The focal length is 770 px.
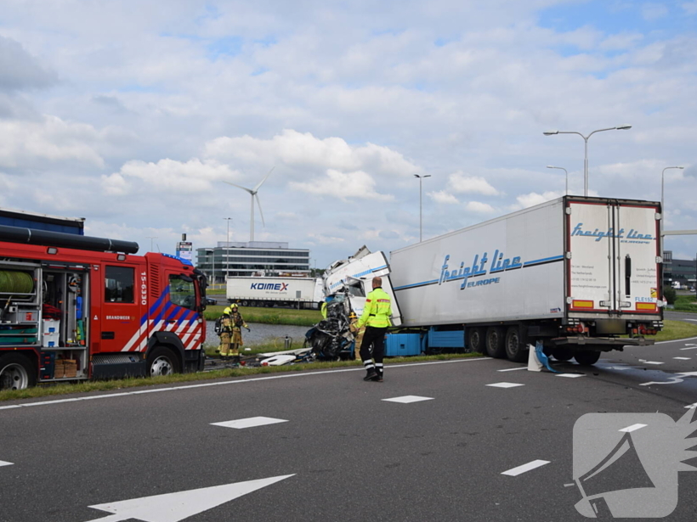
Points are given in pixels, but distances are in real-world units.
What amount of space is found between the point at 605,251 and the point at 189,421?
11071 mm

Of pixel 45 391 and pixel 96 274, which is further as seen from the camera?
pixel 96 274

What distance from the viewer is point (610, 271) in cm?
1673

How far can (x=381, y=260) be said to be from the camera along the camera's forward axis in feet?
80.7

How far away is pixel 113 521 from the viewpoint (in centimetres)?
488

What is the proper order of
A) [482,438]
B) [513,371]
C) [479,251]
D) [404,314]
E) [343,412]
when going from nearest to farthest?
[482,438]
[343,412]
[513,371]
[479,251]
[404,314]

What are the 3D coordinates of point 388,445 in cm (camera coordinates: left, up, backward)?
(-40, -183, -767)

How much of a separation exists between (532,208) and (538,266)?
1.41 m

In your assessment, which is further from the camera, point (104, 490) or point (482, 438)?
point (482, 438)

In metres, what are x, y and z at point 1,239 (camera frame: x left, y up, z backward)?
(5.57, 0.34, -12.26)

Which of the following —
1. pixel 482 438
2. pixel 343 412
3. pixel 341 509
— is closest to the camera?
pixel 341 509

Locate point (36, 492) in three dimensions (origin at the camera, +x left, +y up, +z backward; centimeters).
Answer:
(225, -167, -550)

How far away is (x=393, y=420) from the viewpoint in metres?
9.16

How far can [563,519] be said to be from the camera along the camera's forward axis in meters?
5.25

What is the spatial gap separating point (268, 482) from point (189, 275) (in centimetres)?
1071

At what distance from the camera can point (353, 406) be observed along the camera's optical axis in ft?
33.3

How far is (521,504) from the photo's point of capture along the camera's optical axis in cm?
559

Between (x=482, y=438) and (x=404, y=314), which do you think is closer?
(x=482, y=438)

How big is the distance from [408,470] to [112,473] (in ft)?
8.02

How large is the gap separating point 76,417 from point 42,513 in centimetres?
386

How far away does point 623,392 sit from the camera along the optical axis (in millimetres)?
12562

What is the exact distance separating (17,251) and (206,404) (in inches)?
187

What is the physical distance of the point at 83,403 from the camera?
9.76 m
